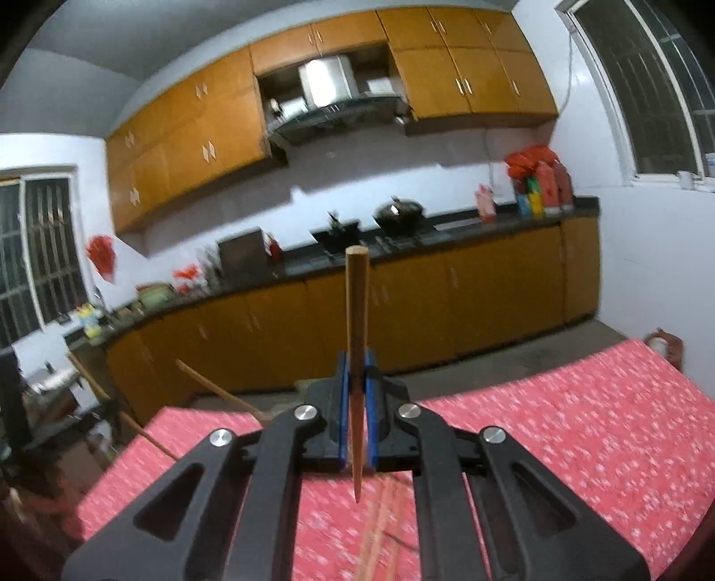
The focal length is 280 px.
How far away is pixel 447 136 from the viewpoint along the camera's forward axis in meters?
1.700

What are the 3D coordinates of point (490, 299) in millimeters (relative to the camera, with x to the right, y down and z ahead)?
(758, 44, 1428)

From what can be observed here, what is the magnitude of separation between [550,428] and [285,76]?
2180mm

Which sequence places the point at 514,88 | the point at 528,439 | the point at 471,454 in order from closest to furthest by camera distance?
the point at 471,454, the point at 528,439, the point at 514,88

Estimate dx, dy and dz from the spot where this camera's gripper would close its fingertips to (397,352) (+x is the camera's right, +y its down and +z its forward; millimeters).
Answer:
(232, 317, 1420)

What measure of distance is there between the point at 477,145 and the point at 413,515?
2156 mm

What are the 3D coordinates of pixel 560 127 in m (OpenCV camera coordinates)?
(1.472, -1.182, 1.296)

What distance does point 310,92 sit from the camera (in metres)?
1.398

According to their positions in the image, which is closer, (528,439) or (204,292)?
(528,439)

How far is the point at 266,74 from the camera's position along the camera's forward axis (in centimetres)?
132.6

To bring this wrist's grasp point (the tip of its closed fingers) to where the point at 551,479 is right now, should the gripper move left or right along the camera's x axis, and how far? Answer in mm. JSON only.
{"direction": "right", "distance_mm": 49}

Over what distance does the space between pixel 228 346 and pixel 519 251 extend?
1.848 m

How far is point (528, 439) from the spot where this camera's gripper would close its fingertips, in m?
0.364

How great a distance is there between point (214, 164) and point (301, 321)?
117.4cm

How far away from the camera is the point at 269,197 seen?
189.9 centimetres

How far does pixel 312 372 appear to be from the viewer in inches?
63.71

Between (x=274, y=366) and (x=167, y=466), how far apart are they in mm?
1265

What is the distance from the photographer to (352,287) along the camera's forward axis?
0.087 m

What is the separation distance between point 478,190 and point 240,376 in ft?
7.010

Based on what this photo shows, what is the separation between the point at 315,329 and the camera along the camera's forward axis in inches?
60.16

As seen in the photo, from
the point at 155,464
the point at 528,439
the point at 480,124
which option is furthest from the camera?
the point at 480,124

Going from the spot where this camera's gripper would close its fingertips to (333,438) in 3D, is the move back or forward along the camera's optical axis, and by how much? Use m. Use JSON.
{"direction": "back", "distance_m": 0.057}

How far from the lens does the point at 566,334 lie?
1420mm

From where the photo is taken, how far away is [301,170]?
1837 millimetres

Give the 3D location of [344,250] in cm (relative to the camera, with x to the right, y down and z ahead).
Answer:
(-7.1, -24.9, 163.8)

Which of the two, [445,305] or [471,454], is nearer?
[471,454]
